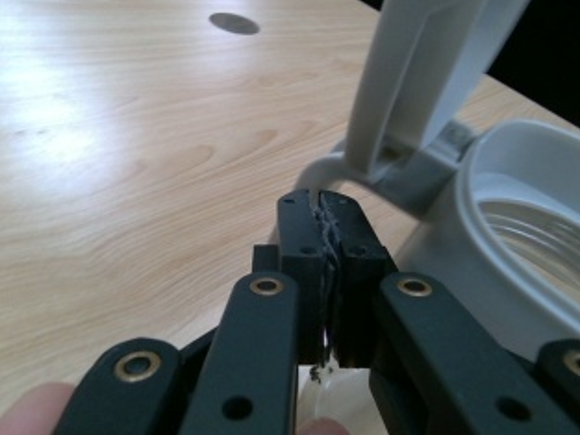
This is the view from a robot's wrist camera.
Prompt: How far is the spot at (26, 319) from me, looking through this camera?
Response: Measured from the camera, the spot at (26, 319) is 5.5 inches away.

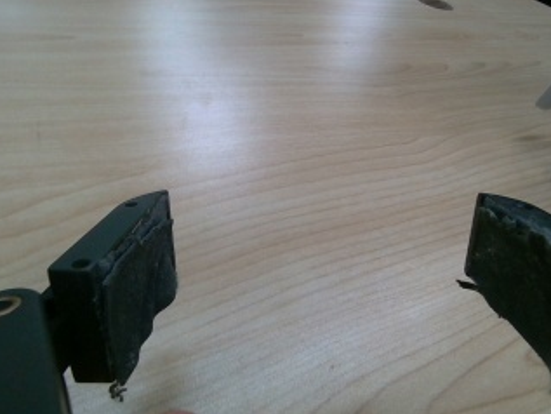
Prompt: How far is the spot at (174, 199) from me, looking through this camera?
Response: Measured from the camera, the spot at (174, 199) is 6.5 inches away.

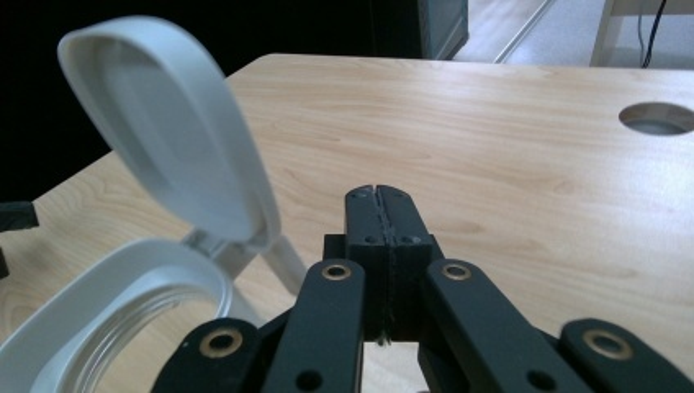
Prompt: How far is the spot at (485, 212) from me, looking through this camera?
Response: Measured from the camera, the spot at (485, 212) is 9.8 inches away.

